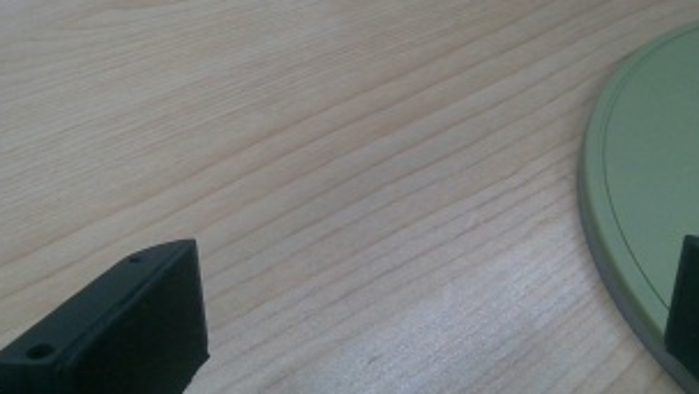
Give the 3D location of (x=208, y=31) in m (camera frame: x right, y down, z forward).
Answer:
(-0.056, -0.066, 0.208)

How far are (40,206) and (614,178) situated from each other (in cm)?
17.6

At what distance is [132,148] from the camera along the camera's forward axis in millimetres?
176

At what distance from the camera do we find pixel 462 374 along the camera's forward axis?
0.12 m

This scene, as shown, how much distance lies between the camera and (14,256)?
0.16 m

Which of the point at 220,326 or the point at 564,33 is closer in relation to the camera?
the point at 220,326

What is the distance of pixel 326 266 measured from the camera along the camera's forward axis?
0.14m

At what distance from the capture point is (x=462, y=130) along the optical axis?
0.17m

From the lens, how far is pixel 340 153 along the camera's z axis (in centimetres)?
16.6

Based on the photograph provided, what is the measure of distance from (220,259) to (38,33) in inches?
5.57

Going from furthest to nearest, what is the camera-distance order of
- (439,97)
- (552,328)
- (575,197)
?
(439,97), (575,197), (552,328)

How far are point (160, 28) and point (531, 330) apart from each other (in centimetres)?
18.2

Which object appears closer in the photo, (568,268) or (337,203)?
(568,268)

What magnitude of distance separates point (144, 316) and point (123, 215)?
0.323ft

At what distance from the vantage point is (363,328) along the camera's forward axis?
132mm

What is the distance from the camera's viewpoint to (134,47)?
0.678 feet

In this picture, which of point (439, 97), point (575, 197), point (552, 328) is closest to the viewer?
point (552, 328)

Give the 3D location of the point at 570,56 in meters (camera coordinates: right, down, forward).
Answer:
(0.081, -0.052, 0.182)

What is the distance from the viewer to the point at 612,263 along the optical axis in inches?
4.96

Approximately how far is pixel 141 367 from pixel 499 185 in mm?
115

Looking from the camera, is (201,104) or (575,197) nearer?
(575,197)

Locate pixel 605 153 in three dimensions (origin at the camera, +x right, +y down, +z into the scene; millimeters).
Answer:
(76, -13, 145)
